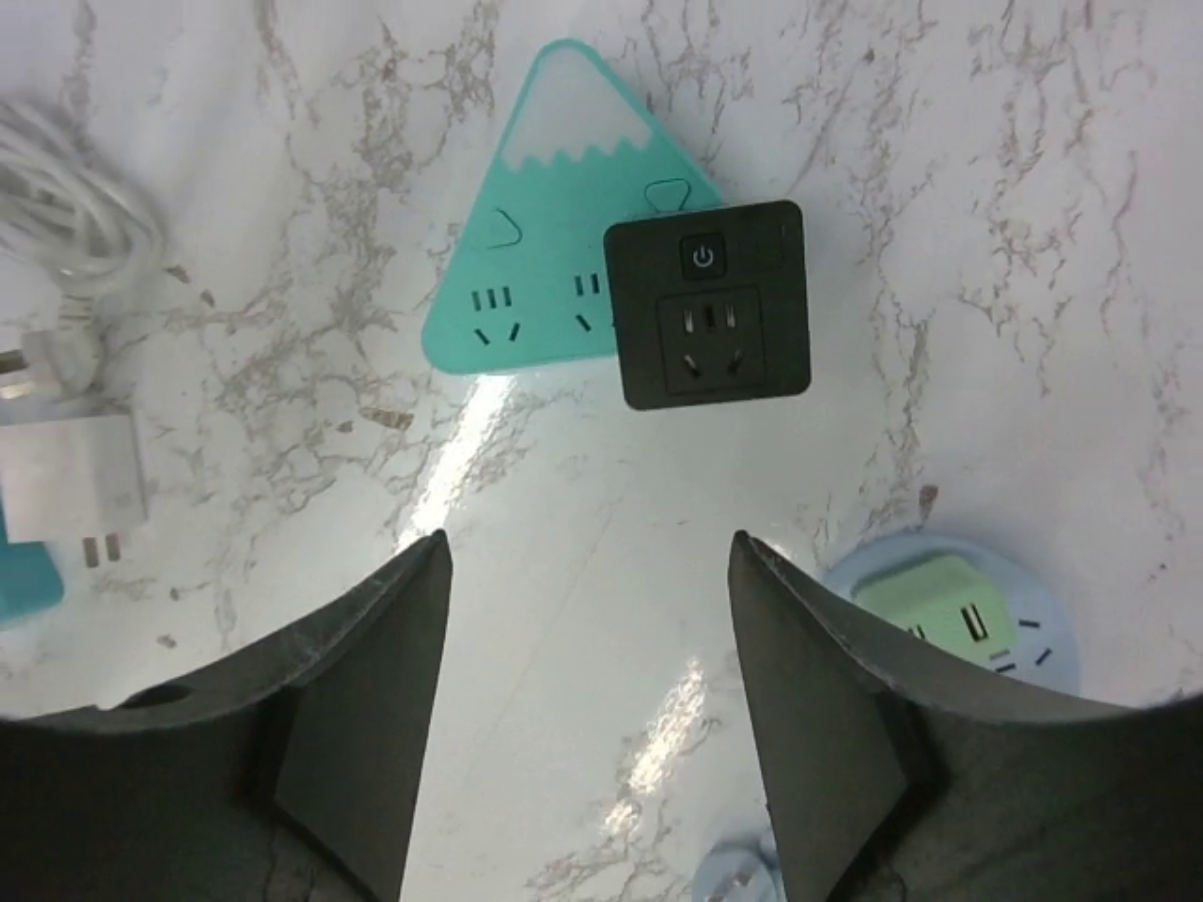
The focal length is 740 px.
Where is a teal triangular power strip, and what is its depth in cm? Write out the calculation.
Position in the image: (587, 160)
Opposite edges: (529, 365), (639, 101)
Size in the image = √((639 − 529)² + (365 − 101)²) = 286 px
Real size ≈ 10.6 cm
Depth = focal length × real size / size in the image = 740 × 10.6 / 286 = 27.4 cm
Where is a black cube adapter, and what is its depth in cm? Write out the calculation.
Position in the image: (707, 286)
Opposite edges: (615, 315), (806, 295)
Size in the image = √((806 − 615)² + (315 − 295)²) = 192 px
Real size ≈ 5.7 cm
Depth = focal length × real size / size in the image = 740 × 5.7 / 192 = 22.0 cm
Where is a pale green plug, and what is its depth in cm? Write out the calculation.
Position in the image: (942, 600)
Opposite edges: (891, 571), (1016, 639)
Size in the image = √((1016 − 891)² + (639 − 571)²) = 142 px
Real size ≈ 4.6 cm
Depth = focal length × real size / size in the image = 740 × 4.6 / 142 = 24.0 cm
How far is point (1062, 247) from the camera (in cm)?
28.8
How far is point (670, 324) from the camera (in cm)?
22.6
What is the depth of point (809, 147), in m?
0.300
